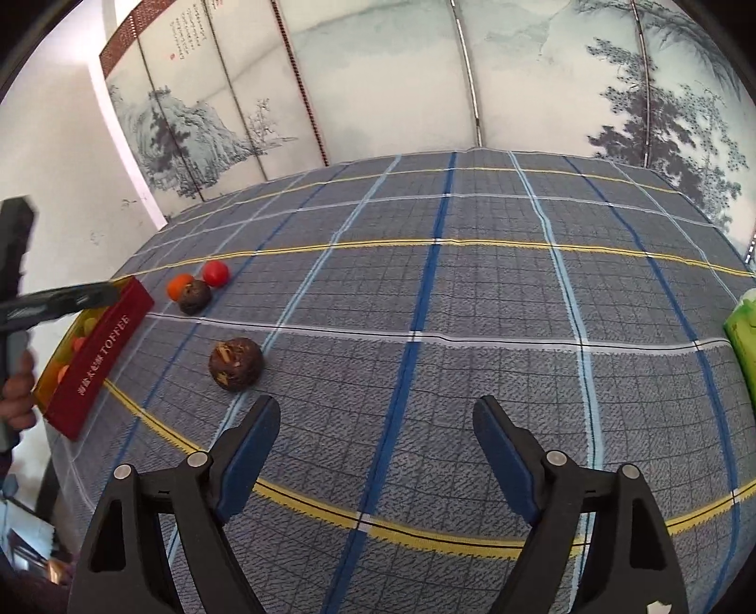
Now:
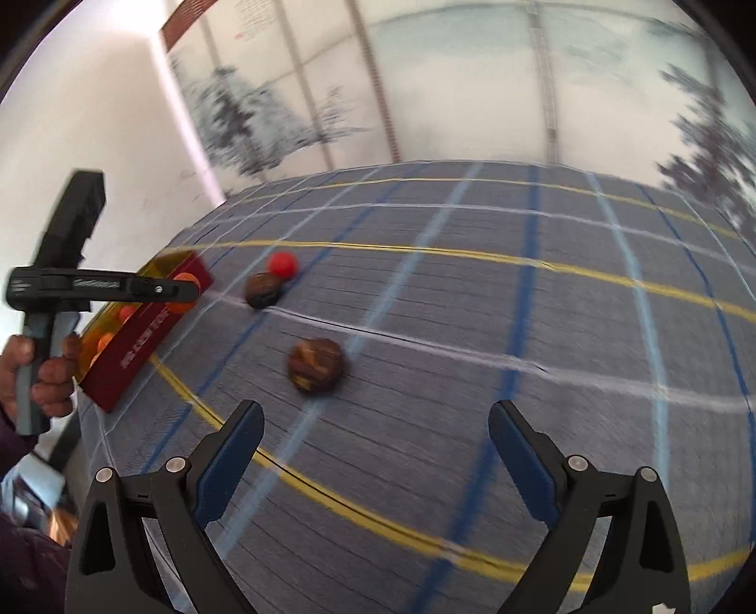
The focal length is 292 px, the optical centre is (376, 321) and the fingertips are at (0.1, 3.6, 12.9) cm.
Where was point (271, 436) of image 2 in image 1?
[204, 432]
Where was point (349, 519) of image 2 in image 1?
[270, 499]
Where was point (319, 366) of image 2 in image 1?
[234, 362]
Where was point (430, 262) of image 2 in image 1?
[343, 256]
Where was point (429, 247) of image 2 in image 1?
[343, 242]
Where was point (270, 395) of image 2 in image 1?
[201, 397]
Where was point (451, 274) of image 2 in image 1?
[362, 264]
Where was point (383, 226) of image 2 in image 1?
[303, 229]
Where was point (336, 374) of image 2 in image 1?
[254, 369]
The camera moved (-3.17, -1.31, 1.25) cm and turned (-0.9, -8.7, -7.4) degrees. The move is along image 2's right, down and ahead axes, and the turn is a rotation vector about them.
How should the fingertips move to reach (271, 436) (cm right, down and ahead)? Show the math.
Same point in image 1: (204, 432)
Lens distortion: too large to triangulate
Estimated depth ≈ 16.1 cm
Right of the camera ≈ -6.5 cm
Down from the camera ≈ 7.1 cm
Offset = (right, down, depth) − fingertips = (-6.5, 7.1, 16.1) − (0.1, 3.6, 12.9) = (-6.6, 3.5, 3.2) cm
Between the fingers? no
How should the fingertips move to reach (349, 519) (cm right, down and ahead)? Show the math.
Same point in image 1: (270, 499)
Lens distortion: too large to triangulate
Estimated depth ≈ 11.6 cm
Right of the camera ≈ -1.3 cm
Down from the camera ≈ 9.5 cm
Offset = (right, down, depth) − fingertips = (-1.3, 9.5, 11.6) − (0.1, 3.6, 12.9) = (-1.4, 5.9, -1.3) cm
Between the fingers? no
